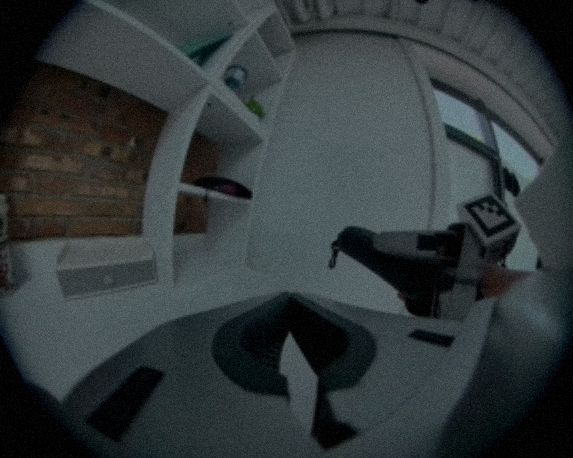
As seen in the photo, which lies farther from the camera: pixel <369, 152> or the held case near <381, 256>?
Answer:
Pixel <369, 152>.
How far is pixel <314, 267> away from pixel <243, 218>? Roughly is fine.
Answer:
363 millimeters.
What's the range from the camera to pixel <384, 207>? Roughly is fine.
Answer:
486 millimeters.
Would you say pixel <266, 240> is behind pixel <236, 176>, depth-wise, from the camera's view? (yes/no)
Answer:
Yes.
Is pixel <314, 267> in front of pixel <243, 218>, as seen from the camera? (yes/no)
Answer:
No.
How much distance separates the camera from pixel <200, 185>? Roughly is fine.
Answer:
360 millimeters.
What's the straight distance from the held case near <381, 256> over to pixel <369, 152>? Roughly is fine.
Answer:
550 millimeters.
